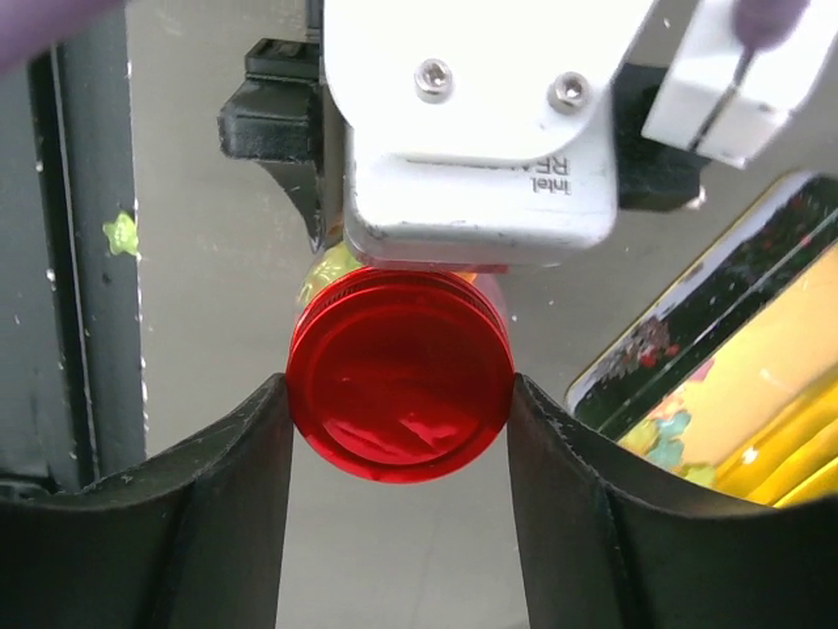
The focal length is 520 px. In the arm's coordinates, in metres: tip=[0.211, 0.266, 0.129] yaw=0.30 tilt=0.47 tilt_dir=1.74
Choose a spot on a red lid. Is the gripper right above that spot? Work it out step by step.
Red lid: pixel (400, 395)
Spot straight below the gripper: (406, 388)
Error right in the image ≈ -0.003 m
Error up in the image ≈ 0.005 m
Image right, in the arm's axes = (cos(yaw), sin(yaw)) = (cos(0.30), sin(0.30)) = (0.955, 0.296)
Image up, in the arm's axes = (-sin(yaw), cos(yaw)) = (-0.296, 0.955)
Move = error right × image right + error up × image up = -0.003 × (0.955, 0.296) + 0.005 × (-0.296, 0.955) = (-0.004, 0.004) m
New position = tip + move = (0.211, 0.266) + (-0.004, 0.004) = (0.207, 0.270) m
Length of the move = √((-0.004)² + 0.004²) = 0.006 m
Lined up (within 0.02 m)? 0.006 < 0.02, so yes
